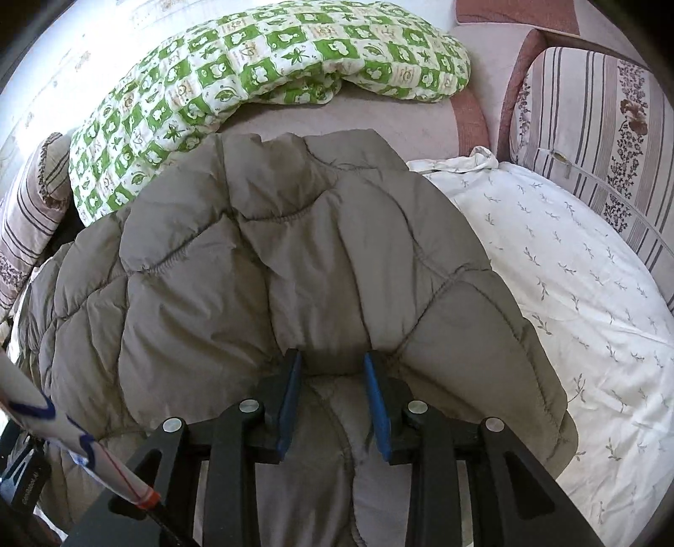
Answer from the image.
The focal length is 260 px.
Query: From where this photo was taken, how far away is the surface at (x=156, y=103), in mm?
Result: 209 mm
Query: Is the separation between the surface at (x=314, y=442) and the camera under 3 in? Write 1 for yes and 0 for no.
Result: 0
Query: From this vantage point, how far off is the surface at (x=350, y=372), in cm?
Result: 11.9 cm
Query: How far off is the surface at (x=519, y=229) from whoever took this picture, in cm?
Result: 24.6 cm
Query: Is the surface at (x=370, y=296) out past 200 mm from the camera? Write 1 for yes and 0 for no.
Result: 0
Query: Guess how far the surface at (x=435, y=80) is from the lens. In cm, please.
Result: 26.4 cm
